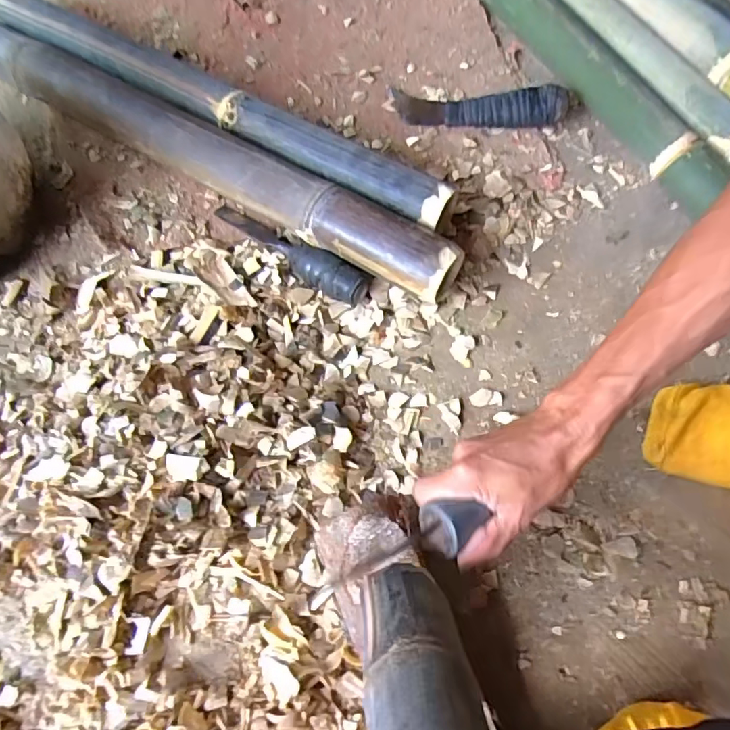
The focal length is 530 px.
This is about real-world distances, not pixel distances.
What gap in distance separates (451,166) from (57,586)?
558mm

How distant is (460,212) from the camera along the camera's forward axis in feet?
1.889

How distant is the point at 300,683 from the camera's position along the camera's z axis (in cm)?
40.2

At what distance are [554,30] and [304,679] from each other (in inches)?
27.97

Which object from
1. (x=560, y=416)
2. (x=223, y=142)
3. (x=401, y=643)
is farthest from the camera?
(x=223, y=142)

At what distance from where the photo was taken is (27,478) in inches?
17.33

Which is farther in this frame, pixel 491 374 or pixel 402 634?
pixel 491 374

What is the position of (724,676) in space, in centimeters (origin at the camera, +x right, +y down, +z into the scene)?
(27.8, 24.0, 41.4)

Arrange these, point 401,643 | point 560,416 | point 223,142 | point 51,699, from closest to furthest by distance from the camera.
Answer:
point 401,643
point 560,416
point 51,699
point 223,142

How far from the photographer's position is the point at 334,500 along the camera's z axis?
460 millimetres

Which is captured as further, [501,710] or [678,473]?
[678,473]

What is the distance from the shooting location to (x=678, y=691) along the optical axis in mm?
412

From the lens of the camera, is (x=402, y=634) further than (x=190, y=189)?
No

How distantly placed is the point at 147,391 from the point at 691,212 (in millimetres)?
569

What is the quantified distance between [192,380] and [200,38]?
1.588 ft

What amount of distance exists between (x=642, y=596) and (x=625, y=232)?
35.8cm

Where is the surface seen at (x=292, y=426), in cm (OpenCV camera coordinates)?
(-6.4, 5.4, 46.9)

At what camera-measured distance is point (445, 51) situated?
2.185ft

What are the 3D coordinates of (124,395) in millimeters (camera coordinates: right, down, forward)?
(-218, 28, 487)

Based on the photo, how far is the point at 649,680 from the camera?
0.414 meters

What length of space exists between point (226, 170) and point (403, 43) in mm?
312

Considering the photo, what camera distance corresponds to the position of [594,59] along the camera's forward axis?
589 mm

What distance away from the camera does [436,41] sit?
67.1cm
